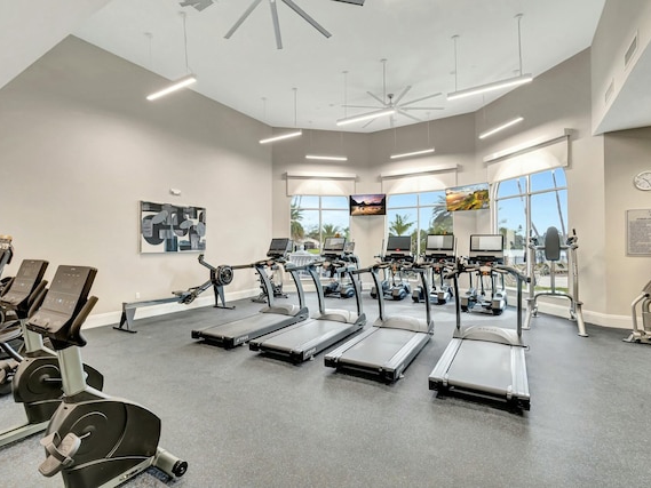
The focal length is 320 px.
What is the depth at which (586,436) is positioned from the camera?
2.48 metres

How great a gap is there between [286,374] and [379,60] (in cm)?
634

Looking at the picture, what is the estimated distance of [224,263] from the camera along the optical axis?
8249mm

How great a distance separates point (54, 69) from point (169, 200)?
2.86 m

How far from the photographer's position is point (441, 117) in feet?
31.7

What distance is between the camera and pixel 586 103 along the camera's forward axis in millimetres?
6117

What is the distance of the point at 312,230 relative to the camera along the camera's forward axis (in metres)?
10.5

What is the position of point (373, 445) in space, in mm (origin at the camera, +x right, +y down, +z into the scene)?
(351, 1485, 2340)

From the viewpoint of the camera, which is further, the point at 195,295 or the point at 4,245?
the point at 195,295

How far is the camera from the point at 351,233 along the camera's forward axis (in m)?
10.6

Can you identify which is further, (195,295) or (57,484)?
(195,295)

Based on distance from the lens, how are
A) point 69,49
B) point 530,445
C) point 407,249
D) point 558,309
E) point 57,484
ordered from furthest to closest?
1. point 407,249
2. point 558,309
3. point 69,49
4. point 530,445
5. point 57,484

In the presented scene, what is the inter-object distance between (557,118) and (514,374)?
6.04 meters

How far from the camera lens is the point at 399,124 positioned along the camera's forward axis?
10.1m

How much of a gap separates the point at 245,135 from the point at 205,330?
6.19 meters

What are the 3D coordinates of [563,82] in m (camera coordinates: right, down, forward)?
(4.89, -3.32, 6.63)

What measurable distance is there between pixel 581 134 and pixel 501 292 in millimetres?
3704

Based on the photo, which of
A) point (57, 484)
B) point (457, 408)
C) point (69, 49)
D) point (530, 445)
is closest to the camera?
point (57, 484)

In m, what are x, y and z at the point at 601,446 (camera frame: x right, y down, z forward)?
(2.01, 1.48, 2.36)

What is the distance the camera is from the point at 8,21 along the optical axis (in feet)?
8.34

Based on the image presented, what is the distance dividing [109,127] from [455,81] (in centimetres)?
753

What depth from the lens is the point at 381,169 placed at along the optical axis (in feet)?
34.9

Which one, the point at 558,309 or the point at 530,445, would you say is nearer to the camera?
the point at 530,445
